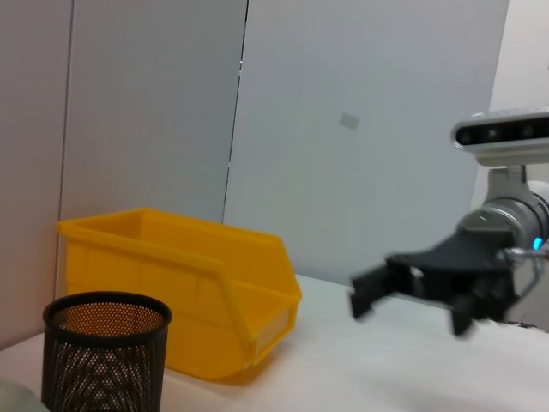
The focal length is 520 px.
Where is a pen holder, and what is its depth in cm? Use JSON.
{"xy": [104, 348], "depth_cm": 31.6}
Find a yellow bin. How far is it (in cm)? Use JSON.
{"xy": [172, 293], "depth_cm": 47.5}
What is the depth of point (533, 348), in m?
0.670
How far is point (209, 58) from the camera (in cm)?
77.6
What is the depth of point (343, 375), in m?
0.534
